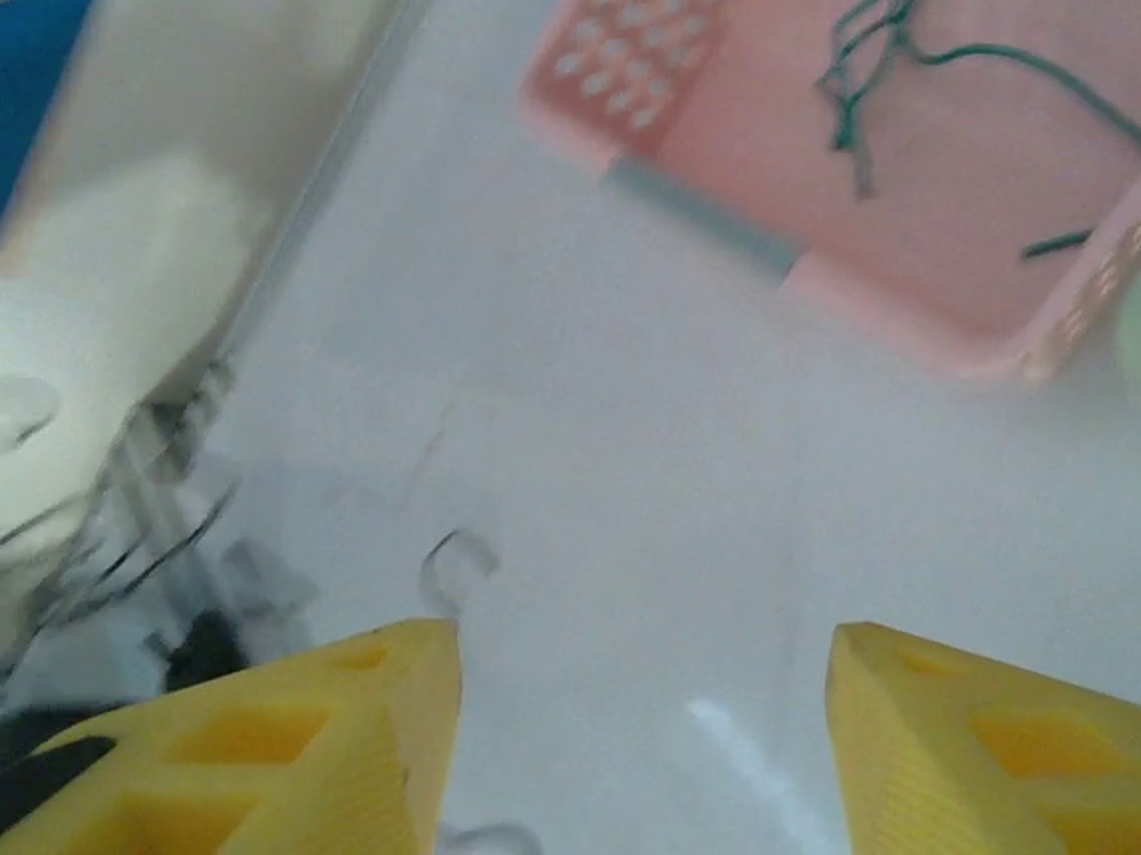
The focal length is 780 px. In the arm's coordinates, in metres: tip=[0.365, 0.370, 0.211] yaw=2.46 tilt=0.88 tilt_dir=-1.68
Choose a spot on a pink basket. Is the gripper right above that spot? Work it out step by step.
Pink basket: pixel (637, 20)
Where the gripper would land: (976, 601)
Offset right in the image: about -0.095 m
Offset up in the image: about 0.222 m
Image right, in the arm's axes = (cos(yaw), sin(yaw)) = (cos(2.46), sin(2.46)) = (-0.777, 0.630)
Image up, in the arm's axes = (-sin(yaw), cos(yaw)) = (-0.630, -0.777)
Move = offset right * image right + offset up * image up = -0.095 * (-0.777, 0.630) + 0.222 * (-0.630, -0.777) = (-0.066, -0.232) m
Goal = tip + move = (0.365, 0.370) + (-0.066, -0.232) = (0.299, 0.138) m
Length of the move = sqrt((-0.066)^2 + (-0.232)^2) = 0.241 m
Lined up (within 0.02 m)? 0.241 >= 0.02, so no
